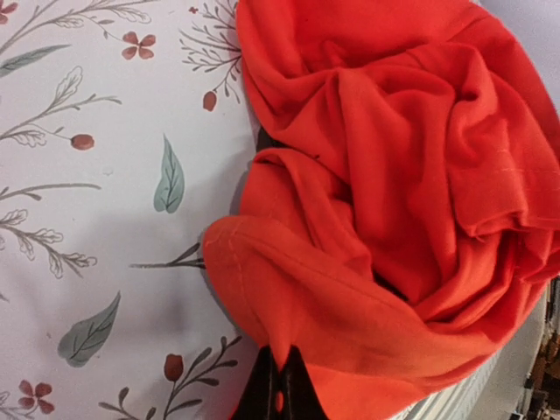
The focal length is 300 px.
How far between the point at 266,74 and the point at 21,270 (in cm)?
10.9

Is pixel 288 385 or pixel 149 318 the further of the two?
pixel 149 318

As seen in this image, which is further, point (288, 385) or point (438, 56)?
point (438, 56)

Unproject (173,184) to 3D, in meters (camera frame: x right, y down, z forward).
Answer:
(-0.036, -0.008, 0.099)

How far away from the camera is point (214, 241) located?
0.294 ft

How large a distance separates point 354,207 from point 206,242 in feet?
0.161

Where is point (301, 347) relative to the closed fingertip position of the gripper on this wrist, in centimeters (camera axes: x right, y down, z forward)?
(0.7, -0.9, -1.0)

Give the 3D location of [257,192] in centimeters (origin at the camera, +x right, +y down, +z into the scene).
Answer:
(-0.7, -0.4, 10.0)

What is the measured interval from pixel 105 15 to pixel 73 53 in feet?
0.068

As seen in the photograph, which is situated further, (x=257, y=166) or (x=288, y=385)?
(x=257, y=166)

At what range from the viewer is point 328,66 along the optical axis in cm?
10.7

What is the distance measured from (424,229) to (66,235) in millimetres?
113

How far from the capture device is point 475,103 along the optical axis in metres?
0.078

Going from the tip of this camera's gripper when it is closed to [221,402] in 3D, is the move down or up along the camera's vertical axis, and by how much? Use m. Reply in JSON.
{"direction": "down", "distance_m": 0.027}

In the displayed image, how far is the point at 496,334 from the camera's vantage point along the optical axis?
7.5cm

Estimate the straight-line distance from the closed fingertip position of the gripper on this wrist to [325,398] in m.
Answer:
0.030

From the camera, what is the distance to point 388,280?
0.304ft

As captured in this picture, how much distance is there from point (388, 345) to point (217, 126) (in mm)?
95

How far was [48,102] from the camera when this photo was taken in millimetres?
75

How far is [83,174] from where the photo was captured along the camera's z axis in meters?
0.082

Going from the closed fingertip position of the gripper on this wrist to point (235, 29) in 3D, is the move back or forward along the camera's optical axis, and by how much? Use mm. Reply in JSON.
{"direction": "forward", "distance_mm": 21}

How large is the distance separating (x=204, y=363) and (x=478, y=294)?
0.326 feet

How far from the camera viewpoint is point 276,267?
82 millimetres

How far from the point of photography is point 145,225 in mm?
93

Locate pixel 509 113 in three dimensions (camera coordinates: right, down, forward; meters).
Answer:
(0.081, -0.032, 0.079)
